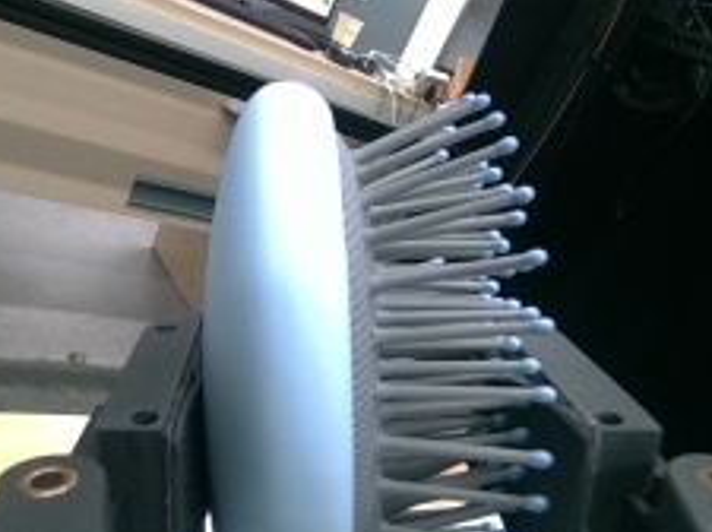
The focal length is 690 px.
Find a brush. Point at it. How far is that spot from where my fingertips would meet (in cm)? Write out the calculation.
Where the fingertips would meet: pixel (335, 371), depth ≈ 11.4 cm
Brush: pixel (374, 381), depth ≈ 8.7 cm
Forward = object depth - fingertip depth = 8.7 - 11.4 = -2.7 cm
Right of the fingertips ≈ 0.3 cm
Down from the fingertips ≈ 0.0 cm
Total distance = sqrt(forward^2 + right^2 + down^2) = sqrt((-2.7)^2 + 0.3^2 + 0.0^2) = 2.7 cm
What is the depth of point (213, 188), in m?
1.44
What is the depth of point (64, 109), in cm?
121.8
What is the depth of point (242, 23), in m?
1.37
